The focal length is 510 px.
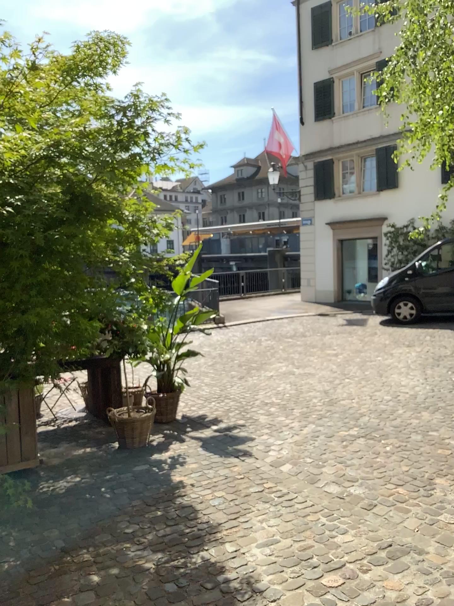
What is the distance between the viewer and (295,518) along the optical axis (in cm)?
305

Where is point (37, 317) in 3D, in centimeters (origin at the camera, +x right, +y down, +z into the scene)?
(-103, 9, 277)

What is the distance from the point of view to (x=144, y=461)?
411cm

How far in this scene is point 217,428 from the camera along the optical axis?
4863 mm

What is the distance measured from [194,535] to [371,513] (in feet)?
3.50

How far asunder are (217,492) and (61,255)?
1891 millimetres

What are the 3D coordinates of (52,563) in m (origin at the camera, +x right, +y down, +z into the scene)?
(-0.91, 1.36, 2.63)

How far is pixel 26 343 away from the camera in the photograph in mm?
2904

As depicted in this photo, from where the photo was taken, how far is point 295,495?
133 inches

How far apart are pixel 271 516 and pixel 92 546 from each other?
1.06 m

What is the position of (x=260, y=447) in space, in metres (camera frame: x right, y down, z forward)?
(0.27, 1.24, 4.32)

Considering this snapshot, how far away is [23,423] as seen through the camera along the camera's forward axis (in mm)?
3916

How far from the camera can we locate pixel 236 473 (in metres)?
3.80

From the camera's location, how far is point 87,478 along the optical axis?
12.5ft

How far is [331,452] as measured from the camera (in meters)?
4.10
